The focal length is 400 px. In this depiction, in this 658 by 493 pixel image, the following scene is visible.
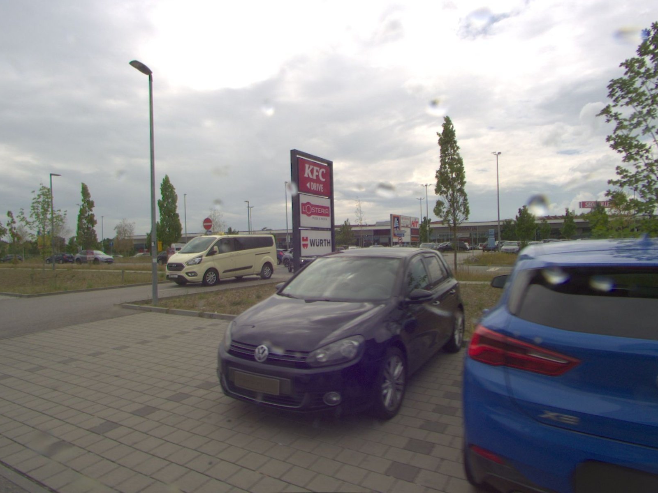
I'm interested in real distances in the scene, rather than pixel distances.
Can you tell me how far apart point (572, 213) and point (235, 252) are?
57.7 m

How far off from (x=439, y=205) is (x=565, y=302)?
1693 cm

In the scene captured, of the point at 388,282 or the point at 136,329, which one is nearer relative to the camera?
the point at 388,282

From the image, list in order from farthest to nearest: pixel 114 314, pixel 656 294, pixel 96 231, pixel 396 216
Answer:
pixel 396 216 > pixel 96 231 > pixel 114 314 > pixel 656 294

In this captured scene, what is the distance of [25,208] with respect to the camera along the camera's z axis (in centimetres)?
2189

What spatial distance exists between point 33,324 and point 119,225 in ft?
202

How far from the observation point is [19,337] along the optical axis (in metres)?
6.96

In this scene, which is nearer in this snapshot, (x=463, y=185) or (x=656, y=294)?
(x=656, y=294)

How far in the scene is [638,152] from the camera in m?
8.36

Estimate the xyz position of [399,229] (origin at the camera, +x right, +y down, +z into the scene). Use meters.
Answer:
(7.52, -1.72, 43.50)

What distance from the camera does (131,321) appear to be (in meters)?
8.36

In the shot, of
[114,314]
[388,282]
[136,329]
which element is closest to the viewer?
[388,282]

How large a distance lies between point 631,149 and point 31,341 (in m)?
11.9

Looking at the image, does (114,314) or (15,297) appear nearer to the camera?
(114,314)

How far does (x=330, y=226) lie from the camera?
1494 cm

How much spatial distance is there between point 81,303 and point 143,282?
656cm

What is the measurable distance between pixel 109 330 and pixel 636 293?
806 cm

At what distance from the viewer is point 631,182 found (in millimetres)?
9289

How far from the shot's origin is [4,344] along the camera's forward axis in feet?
21.5

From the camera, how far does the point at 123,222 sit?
63.0 m

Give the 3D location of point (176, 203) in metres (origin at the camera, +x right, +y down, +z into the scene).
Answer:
(-11.44, -3.10, 30.09)

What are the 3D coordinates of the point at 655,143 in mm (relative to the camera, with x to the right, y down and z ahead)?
(6522, -1988, 8278)

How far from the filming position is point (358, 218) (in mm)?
44431
